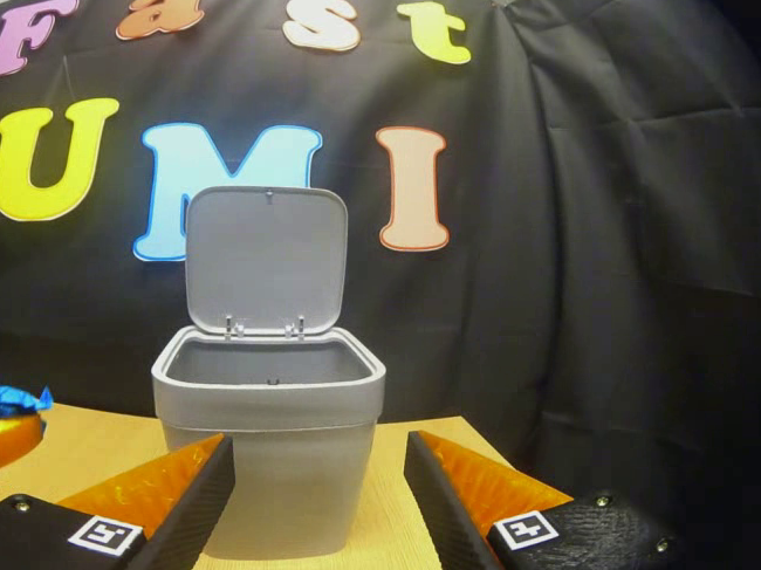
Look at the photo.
Width-wise, the lid comes in at 0.193m.
The range from the camera to the lid is 0.425m.
